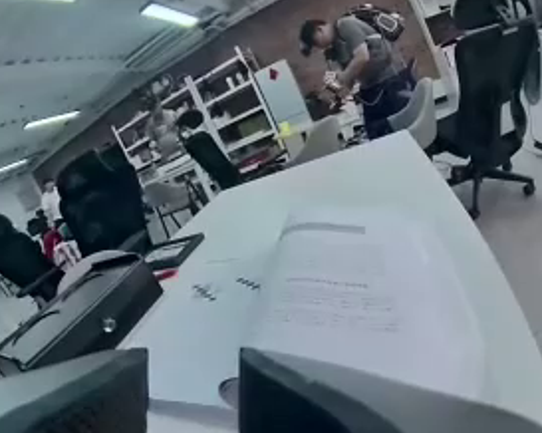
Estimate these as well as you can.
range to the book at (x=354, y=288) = 0.25m
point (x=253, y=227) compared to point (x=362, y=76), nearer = point (x=253, y=227)
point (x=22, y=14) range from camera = 1.82m
